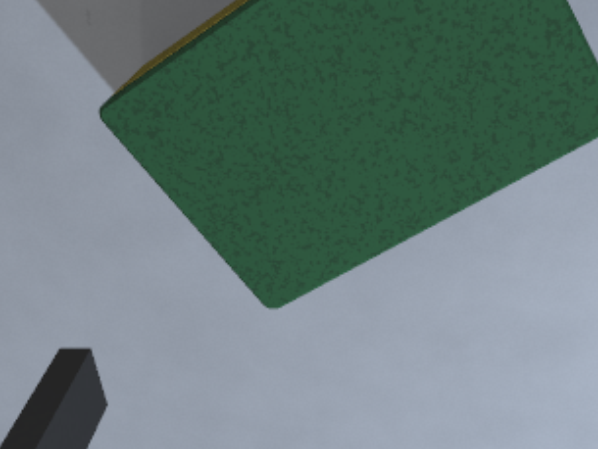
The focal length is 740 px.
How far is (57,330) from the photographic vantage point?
0.260 m

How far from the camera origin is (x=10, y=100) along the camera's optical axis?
0.726ft

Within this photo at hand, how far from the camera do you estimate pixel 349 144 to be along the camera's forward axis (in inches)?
6.95

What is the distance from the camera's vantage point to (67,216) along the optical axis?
23.7 centimetres

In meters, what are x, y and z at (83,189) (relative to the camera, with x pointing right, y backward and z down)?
(-0.062, -0.232, -0.010)

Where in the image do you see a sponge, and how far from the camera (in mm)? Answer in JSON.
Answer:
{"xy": [369, 85], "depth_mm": 169}

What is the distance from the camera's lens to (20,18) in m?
0.209

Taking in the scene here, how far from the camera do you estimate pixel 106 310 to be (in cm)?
25.3

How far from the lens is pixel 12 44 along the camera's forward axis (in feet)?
0.699

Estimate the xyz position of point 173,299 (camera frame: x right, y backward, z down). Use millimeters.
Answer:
(-40, -247, 25)

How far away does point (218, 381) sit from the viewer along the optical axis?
0.859ft
